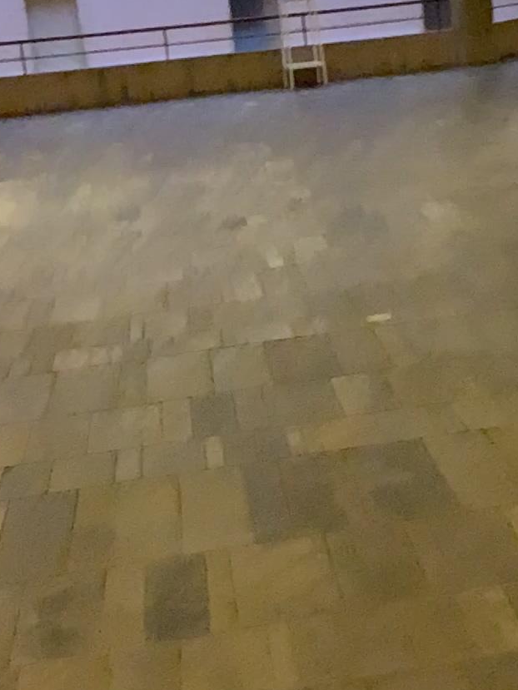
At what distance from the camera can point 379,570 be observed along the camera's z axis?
333cm

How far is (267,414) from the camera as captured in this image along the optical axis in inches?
178

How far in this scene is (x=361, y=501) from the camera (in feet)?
12.3

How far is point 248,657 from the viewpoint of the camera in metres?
2.99

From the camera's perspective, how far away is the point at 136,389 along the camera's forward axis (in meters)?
4.96

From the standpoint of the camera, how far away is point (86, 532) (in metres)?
3.77
